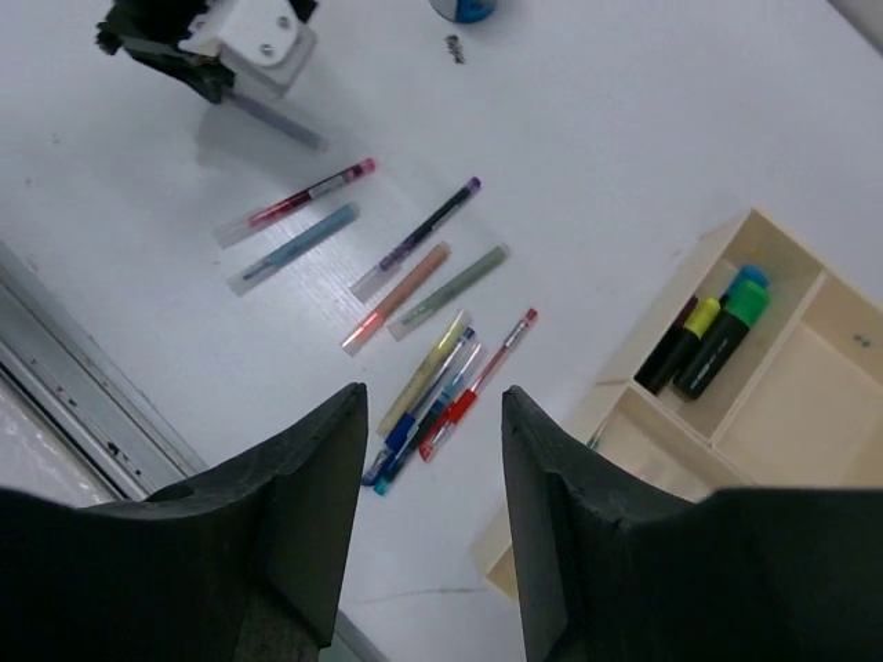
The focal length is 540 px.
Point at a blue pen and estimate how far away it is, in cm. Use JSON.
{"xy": [333, 224], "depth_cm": 43.8}
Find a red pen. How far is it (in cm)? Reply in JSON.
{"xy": [455, 413], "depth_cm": 42.6}
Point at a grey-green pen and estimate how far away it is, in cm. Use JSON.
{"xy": [409, 320], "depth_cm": 43.5}
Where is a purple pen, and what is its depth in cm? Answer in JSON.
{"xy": [381, 272], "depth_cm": 43.8}
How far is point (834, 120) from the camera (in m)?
0.500
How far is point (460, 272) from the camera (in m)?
0.448
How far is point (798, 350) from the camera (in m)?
0.464
